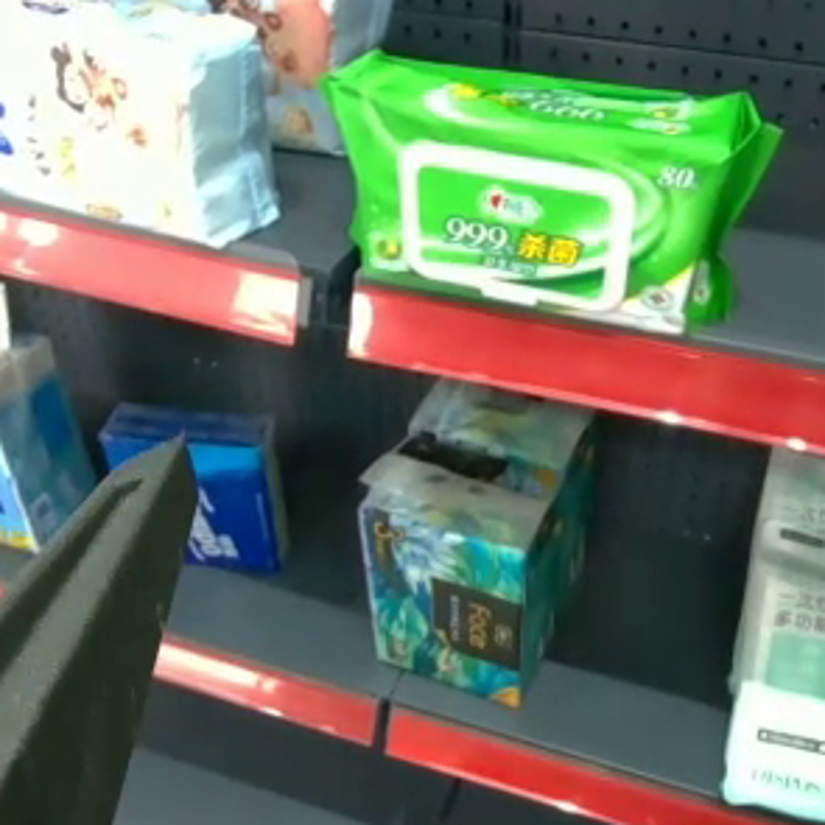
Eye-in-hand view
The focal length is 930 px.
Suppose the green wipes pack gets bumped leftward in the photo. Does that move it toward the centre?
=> Yes
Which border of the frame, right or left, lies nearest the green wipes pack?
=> Right
